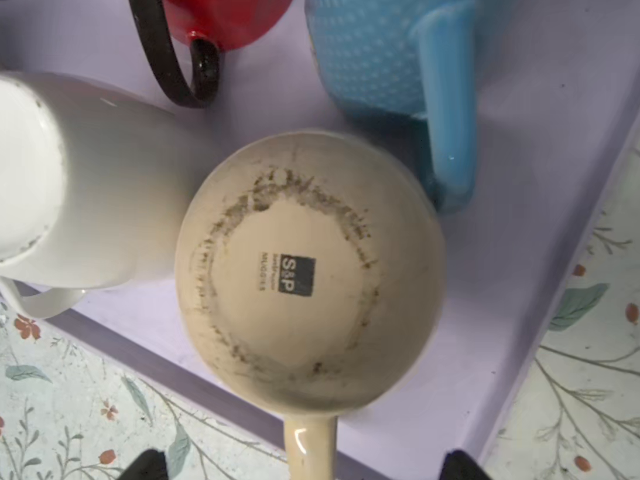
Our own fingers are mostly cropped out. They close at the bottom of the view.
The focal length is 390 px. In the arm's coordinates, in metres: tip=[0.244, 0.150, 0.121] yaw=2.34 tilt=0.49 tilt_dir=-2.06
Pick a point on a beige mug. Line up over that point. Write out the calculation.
Beige mug: at (304, 269)
Spot straight below the gripper: (315, 418)
Error right in the picture: about -0.003 m
Error up in the picture: about 0.045 m
Picture right, in the arm's axes = (cos(yaw), sin(yaw)) = (cos(2.34), sin(2.34)) = (-0.696, 0.718)
Picture up, in the arm's axes = (-sin(yaw), cos(yaw)) = (-0.718, -0.696)
Move = error right * picture right + error up * picture up = -0.003 * (-0.696, 0.718) + 0.045 * (-0.718, -0.696) = (-0.030, -0.033) m
New position = tip + move = (0.244, 0.150) + (-0.030, -0.033) = (0.214, 0.117) m
Distance to move = sqrt((-0.030)^2 + (-0.033)^2) = 0.045 m
Lined up to begin with (within 0.02 m)? 0.045 >= 0.02, so no
